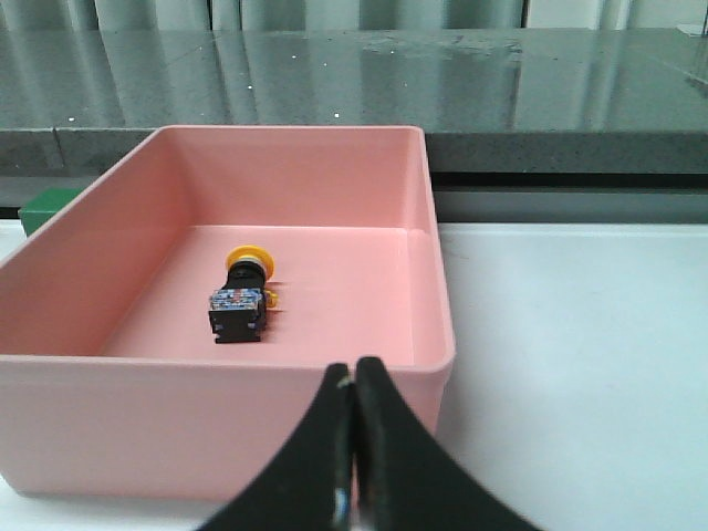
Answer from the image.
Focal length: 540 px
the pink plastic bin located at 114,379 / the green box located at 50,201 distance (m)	0.32
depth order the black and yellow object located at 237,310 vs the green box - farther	green box
